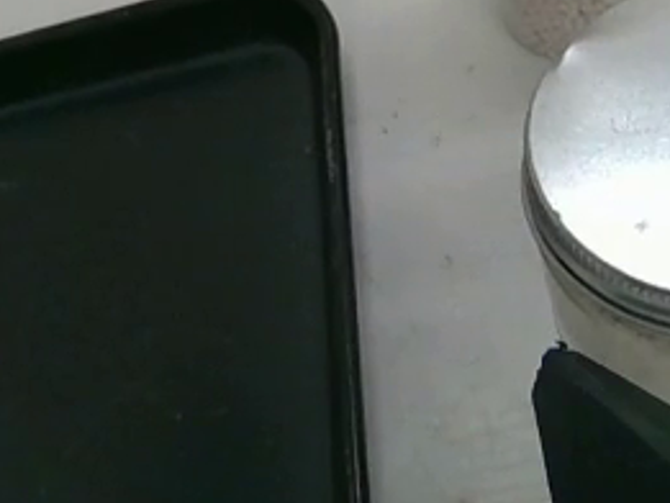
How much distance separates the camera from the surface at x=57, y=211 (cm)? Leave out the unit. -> 37.2
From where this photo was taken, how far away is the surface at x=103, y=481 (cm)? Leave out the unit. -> 31.7
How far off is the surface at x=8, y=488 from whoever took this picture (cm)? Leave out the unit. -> 32.5
